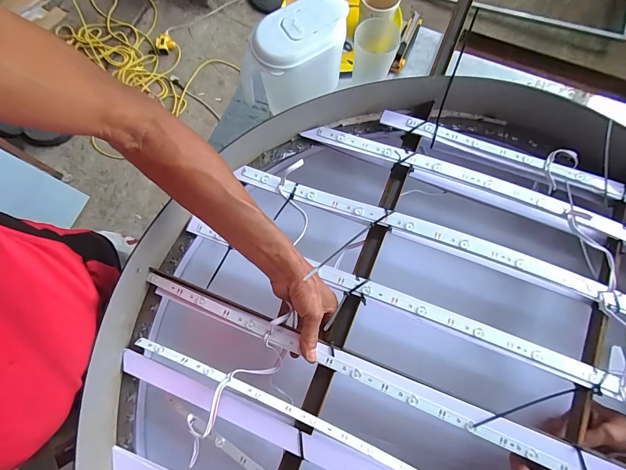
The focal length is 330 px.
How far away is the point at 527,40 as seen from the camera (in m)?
1.693

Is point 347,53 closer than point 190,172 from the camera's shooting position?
No

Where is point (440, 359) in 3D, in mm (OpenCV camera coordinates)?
(206, 201, 538)

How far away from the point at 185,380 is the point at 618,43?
2.179m

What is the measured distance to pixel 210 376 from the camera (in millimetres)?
440

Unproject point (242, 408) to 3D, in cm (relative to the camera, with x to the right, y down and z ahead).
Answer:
(-9.2, 22.6, 43.2)

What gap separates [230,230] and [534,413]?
0.515 m

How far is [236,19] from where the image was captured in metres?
1.577

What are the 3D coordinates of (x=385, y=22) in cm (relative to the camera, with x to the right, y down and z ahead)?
(11.4, -33.5, 53.3)

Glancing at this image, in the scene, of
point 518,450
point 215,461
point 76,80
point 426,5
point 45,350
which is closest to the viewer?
point 76,80

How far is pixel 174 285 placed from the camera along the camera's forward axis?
0.472 m

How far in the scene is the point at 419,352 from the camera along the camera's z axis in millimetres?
548

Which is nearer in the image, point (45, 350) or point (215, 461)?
point (45, 350)

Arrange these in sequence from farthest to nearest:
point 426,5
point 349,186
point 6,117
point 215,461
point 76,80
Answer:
1. point 426,5
2. point 349,186
3. point 215,461
4. point 76,80
5. point 6,117

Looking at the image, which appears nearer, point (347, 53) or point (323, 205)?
point (323, 205)

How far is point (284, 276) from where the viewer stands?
41.6 centimetres

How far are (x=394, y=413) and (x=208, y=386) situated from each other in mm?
284

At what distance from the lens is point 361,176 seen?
63.7cm

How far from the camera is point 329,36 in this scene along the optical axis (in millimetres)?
471

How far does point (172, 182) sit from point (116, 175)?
49.21 inches

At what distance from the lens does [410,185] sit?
0.550 meters

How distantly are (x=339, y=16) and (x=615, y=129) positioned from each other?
42.3cm

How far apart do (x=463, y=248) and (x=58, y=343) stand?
0.495 metres
